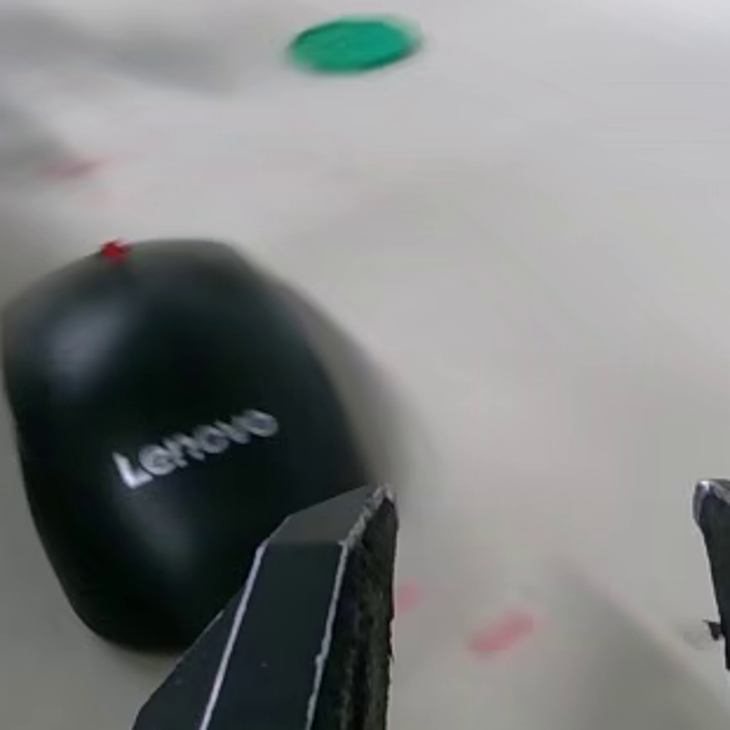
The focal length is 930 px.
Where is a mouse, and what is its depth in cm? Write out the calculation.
Pixel: (184, 416)
Endpoints: (30, 511), (319, 344)
Size in pixels = sqrt((319 - 30)^2 + (511 - 344)^2) = 334 px
True size: about 6.5 cm
Depth = focal length * true size / size in pixels = 930 * 6.5 / 334 = 18.1 cm
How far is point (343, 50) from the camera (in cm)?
35.1
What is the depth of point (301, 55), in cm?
35.2
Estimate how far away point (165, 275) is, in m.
0.194
